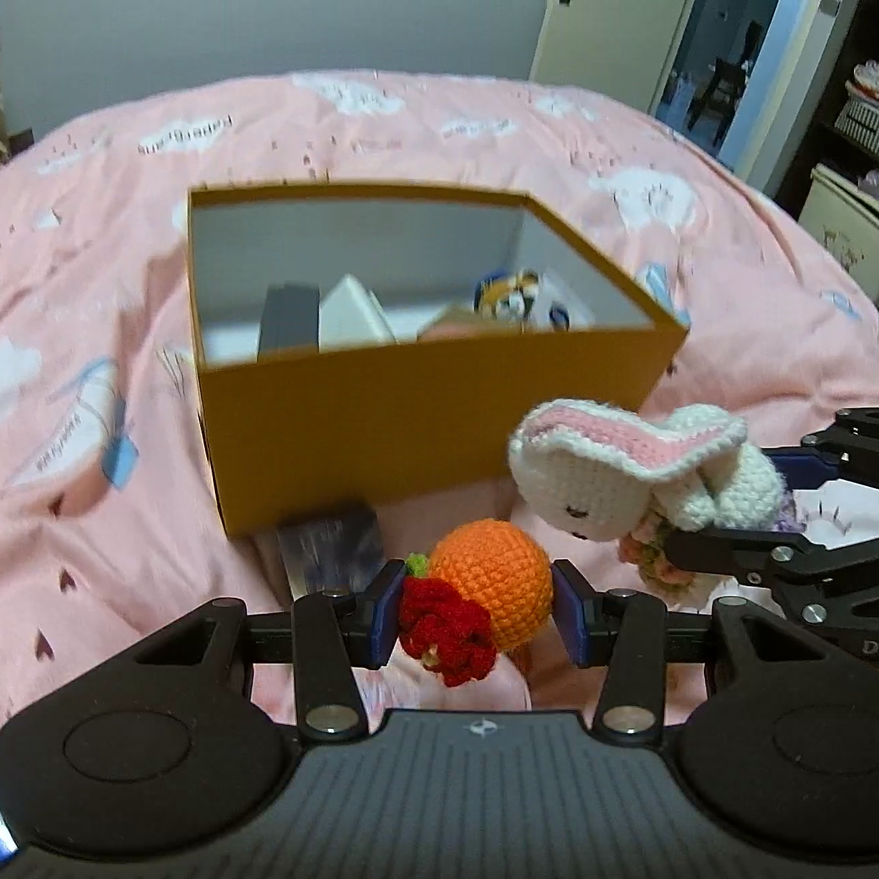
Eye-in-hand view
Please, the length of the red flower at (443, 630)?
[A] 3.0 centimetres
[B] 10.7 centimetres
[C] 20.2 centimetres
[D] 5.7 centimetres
A
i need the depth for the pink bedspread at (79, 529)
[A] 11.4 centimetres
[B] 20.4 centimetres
B
